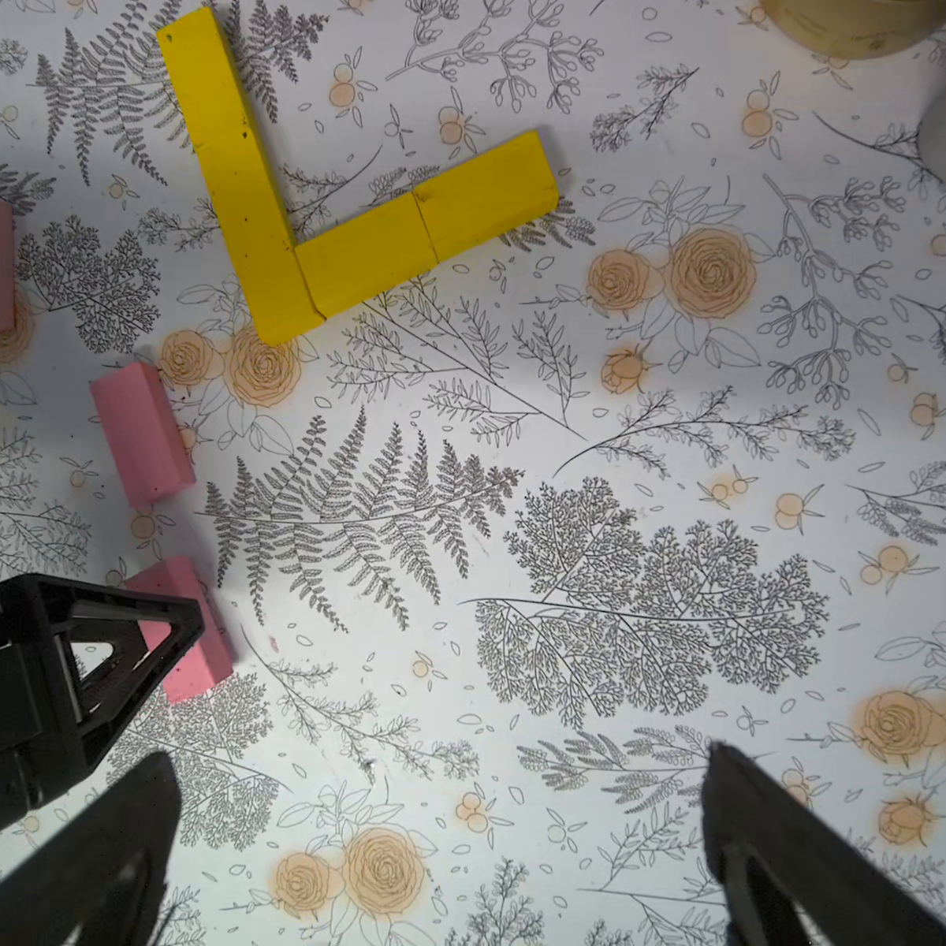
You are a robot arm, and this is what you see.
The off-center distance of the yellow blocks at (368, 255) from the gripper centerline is 3 cm left.
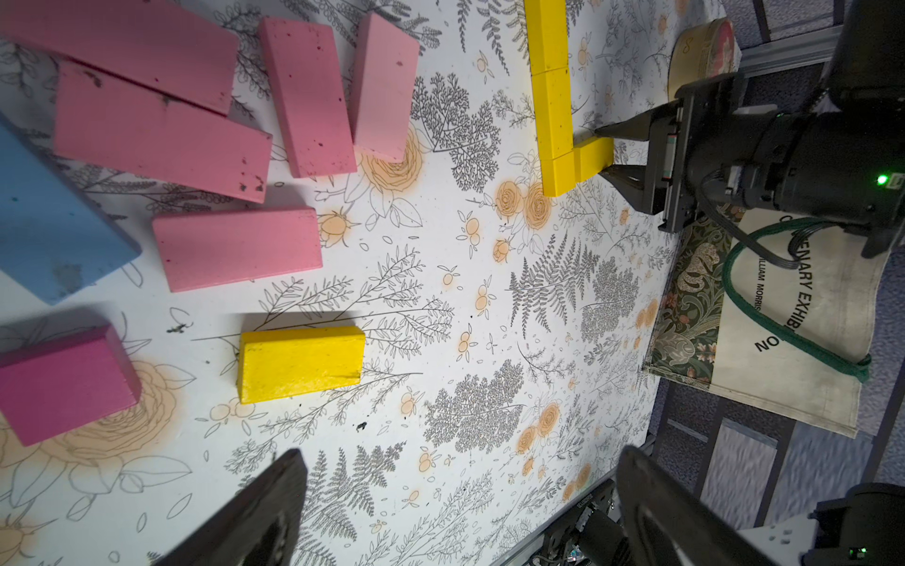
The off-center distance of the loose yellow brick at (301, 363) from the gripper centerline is 8 cm left.
